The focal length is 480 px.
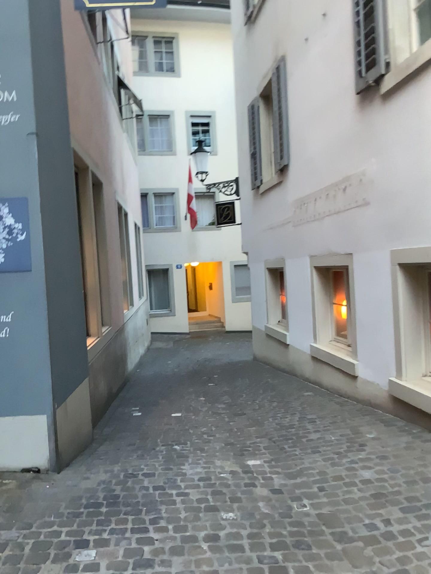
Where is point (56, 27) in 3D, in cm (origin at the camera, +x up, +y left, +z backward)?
(206, 129, -387)

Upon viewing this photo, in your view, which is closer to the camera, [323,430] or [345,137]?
[323,430]

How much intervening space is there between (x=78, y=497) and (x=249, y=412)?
2.43 m

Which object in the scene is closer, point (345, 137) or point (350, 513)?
point (350, 513)

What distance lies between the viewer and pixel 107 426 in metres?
4.56

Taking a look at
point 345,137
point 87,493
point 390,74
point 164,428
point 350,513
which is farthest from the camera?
point 345,137

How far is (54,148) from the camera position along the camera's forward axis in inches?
144

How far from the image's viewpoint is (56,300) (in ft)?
11.3

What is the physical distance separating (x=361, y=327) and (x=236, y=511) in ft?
9.11

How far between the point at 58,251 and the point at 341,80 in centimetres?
341

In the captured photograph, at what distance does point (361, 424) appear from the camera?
13.6ft

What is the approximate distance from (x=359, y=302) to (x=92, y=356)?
277cm

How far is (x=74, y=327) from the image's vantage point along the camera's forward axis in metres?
3.88

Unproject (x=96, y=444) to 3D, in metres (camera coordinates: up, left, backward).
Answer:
(-1.36, 0.98, -3.95)

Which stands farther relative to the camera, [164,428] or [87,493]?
[164,428]

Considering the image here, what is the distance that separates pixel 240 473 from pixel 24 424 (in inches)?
59.0

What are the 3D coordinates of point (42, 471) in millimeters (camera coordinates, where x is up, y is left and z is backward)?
(-1284, 1159, -3211)

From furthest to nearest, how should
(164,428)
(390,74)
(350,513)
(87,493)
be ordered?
(164,428)
(390,74)
(87,493)
(350,513)

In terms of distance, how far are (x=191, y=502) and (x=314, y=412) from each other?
226 cm

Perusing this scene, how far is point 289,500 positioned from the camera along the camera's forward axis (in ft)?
9.18

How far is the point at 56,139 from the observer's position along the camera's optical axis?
370 cm

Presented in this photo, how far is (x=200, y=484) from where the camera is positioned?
303cm

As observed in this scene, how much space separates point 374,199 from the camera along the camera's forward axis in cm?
448
